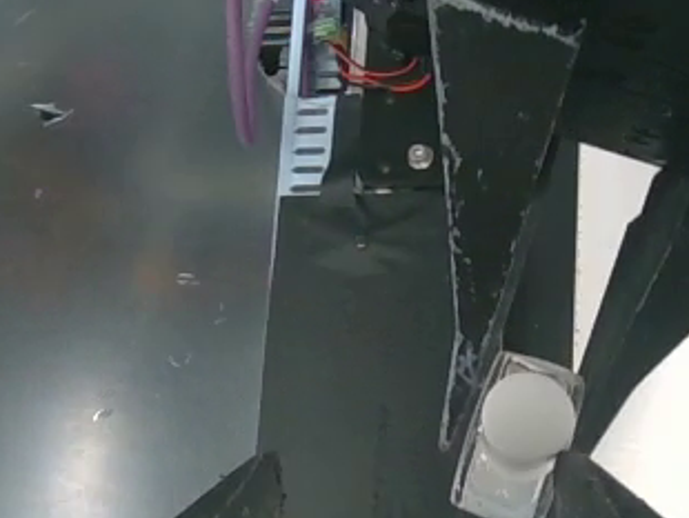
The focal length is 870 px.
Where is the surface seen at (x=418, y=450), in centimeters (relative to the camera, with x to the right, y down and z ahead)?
(3.9, 9.9, 44.0)

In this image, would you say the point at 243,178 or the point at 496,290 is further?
the point at 243,178

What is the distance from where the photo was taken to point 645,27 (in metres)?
0.137

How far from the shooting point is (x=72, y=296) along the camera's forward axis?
1.709 ft

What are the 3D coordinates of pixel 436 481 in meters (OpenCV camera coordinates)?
(0.047, 0.114, 0.434)

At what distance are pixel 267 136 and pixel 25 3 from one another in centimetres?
19.1

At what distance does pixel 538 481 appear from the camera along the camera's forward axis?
0.160 meters

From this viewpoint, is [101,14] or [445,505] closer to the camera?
[445,505]

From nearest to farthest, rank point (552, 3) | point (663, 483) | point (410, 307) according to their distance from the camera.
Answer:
point (552, 3) < point (663, 483) < point (410, 307)

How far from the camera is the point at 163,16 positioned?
1.815ft

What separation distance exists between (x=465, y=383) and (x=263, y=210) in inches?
12.78

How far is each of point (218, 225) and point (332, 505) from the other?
17.1 centimetres

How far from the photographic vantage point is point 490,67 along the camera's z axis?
132mm

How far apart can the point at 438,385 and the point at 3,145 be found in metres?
0.311

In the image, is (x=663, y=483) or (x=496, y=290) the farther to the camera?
(x=663, y=483)

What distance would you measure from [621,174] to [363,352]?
0.165 metres

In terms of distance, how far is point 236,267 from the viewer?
1.627 ft

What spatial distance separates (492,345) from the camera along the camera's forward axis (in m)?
0.184

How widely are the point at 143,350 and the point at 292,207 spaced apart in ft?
0.381

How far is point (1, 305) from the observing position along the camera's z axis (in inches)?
21.00

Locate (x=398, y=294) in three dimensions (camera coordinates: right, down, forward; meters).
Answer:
(0.030, 0.020, 0.464)

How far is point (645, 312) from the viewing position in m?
0.161

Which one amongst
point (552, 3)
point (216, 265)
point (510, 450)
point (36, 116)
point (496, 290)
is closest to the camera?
point (552, 3)
